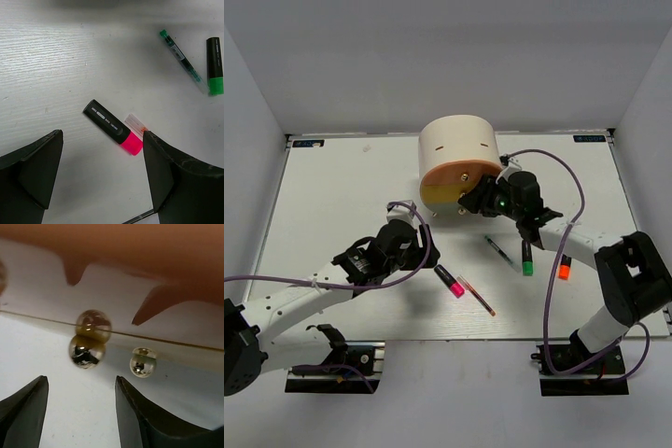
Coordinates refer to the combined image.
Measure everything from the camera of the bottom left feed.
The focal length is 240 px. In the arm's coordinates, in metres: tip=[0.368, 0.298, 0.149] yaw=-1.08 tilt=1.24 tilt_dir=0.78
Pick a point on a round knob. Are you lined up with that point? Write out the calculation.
Round knob: at (87, 352)
Going straight down, the gripper lands at: (166, 396)
Error right in the image ≈ 0.013 m, after correcting for the viewing angle (in raw pixels, the point is left of the landing spot)
Error up in the image ≈ 0.016 m
Image right, in the arm's axes = (cos(yaw), sin(yaw)) = (cos(-1.08), sin(-1.08)) = (0.471, -0.882)
Image up, in the arm's axes = (-sin(yaw), cos(yaw)) = (0.882, 0.471)
Move = error right × image right + error up × image up = 0.013 × (0.471, -0.882) + 0.016 × (0.882, 0.471) = (0.020, -0.004) m
Goal = tip + move = (0.368, 0.298) + (0.020, -0.004) = (0.388, 0.294) m
Distance to move = √(0.020² + (-0.004)²) = 0.02040 m
Lined up (within 0.02 m)? 0.02040 ≥ 0.02, so no
